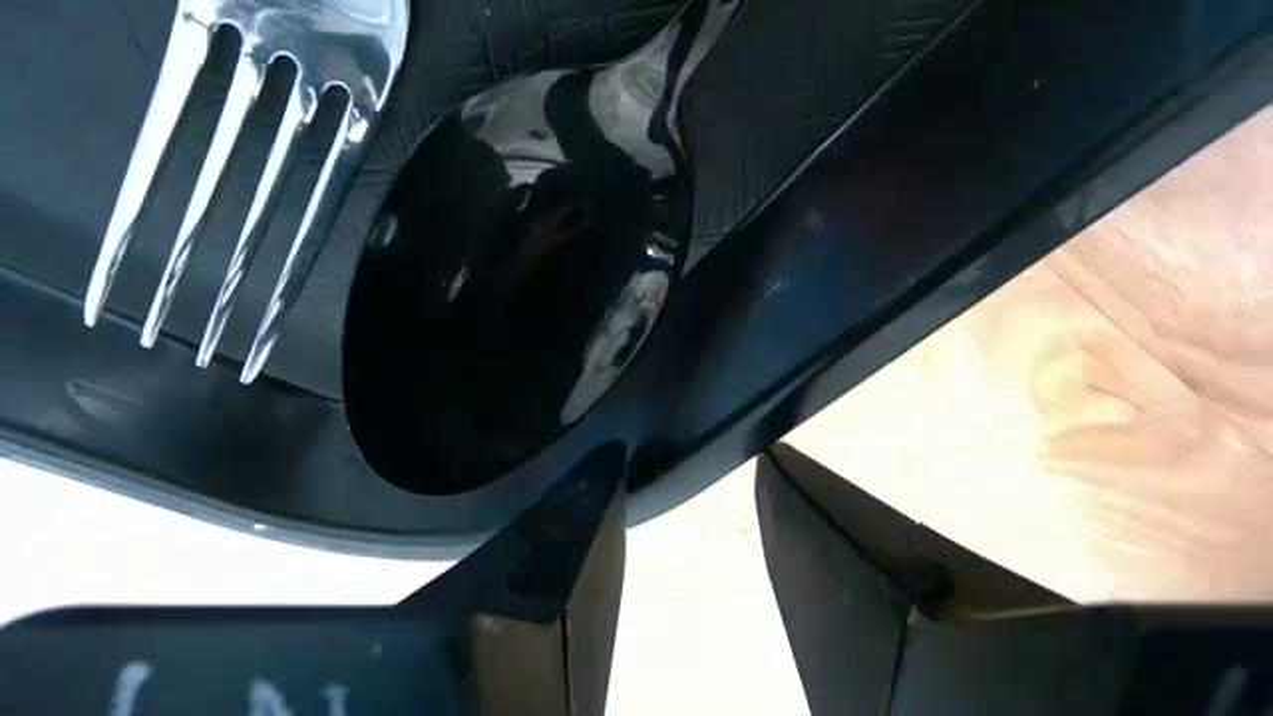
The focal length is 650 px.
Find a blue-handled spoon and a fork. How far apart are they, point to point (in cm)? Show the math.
Blue-handled spoon: at (520, 299), depth ≈ 11.1 cm
Fork: at (343, 36), depth ≈ 8.2 cm
Gap in the image plane ≈ 3.6 cm
Depth gap = 11.1 − 8.2 = 2.9 cm
Total distance = √(gap in the image plane² + depth gap²) = √(3.6² + 2.9²) = 4.6 cm
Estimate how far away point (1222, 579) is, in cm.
16.3
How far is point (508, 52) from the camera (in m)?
0.09
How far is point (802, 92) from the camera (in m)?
0.09
